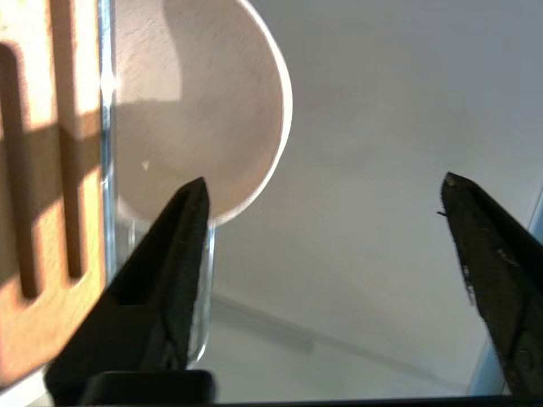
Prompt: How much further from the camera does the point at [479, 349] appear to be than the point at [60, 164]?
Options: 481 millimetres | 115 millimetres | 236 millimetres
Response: 115 millimetres

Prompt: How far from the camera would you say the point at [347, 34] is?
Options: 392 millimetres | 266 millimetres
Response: 266 millimetres

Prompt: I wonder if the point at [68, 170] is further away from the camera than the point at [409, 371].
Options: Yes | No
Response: No

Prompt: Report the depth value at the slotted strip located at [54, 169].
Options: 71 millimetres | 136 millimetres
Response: 136 millimetres

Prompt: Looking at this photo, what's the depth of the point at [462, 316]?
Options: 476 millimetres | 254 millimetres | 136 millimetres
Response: 254 millimetres

